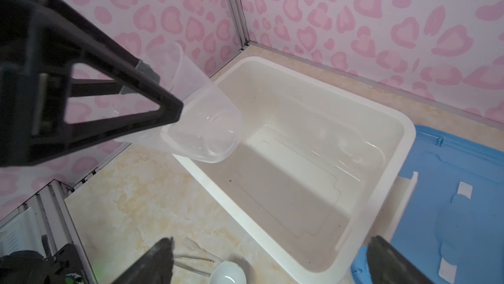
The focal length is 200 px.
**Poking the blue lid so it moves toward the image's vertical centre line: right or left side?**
Right

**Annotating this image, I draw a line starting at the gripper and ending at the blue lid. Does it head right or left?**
Right

